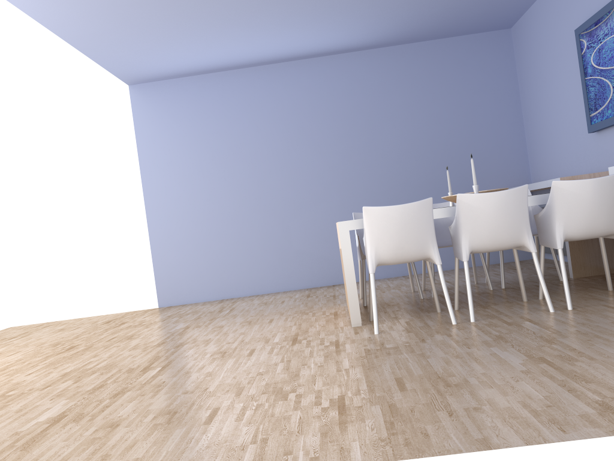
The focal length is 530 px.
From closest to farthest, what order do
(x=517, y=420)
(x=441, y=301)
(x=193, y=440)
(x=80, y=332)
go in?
1. (x=517, y=420)
2. (x=193, y=440)
3. (x=441, y=301)
4. (x=80, y=332)

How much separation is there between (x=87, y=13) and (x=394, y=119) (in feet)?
11.3

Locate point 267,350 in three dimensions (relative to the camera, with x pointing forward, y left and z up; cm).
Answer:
(322, 24, -73)

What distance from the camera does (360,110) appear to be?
628 centimetres

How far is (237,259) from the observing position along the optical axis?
635 centimetres

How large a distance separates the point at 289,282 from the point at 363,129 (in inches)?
79.0

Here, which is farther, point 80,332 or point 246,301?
point 246,301

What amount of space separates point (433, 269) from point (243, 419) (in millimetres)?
2729

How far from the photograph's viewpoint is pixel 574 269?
4.40 meters

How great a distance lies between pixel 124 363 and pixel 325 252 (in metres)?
3.26

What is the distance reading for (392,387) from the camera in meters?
2.20

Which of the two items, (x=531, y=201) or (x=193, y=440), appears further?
(x=531, y=201)

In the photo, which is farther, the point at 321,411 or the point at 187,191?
the point at 187,191

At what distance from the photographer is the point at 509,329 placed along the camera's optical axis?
9.60ft

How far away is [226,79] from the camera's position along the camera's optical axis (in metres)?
6.34

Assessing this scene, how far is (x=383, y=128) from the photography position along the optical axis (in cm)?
626

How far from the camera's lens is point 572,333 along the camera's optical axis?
8.77 ft

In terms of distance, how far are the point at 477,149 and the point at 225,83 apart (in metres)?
3.08

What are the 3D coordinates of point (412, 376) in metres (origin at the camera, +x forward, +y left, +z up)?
(2.32, -0.46, -0.64)

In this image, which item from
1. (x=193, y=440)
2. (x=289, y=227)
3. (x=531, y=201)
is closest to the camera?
(x=193, y=440)

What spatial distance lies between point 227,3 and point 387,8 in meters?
1.57

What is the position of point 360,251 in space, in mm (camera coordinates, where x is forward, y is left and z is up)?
(4478, -447, -179)

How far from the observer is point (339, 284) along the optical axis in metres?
6.30
